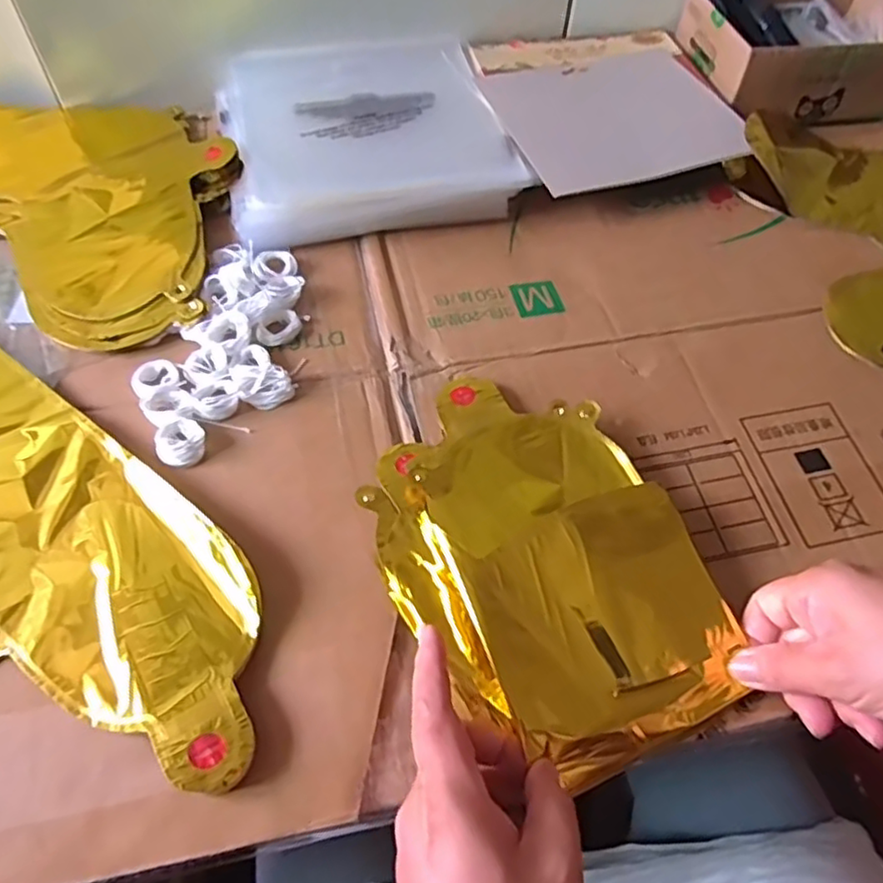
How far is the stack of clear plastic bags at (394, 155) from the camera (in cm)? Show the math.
Opposite edges: (231, 210), (531, 169)
True span ≈ 25.1 cm
Span in the image = sqrt((531 - 231)^2 + (210 - 169)^2) = 303 px
Focal length ≈ 670 px
Depth = focal length * true span / span in the image = 670 * 25.1 / 303 = 55.5 cm
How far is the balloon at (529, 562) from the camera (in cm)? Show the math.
Opposite edges: (445, 384), (677, 740)
True span ≈ 23.2 cm
Span in the image = sqrt((677 - 445)^2 + (740 - 384)^2) = 425 px
Depth = focal length * true span / span in the image = 670 * 23.2 / 425 = 36.6 cm
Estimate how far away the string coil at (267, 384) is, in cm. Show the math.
Opposite edges: (236, 387), (295, 387)
True span ≈ 3.7 cm
Span in the image = 295 - 236 = 59 px
Depth = focal length * true span / span in the image = 670 * 3.7 / 59 = 42.0 cm
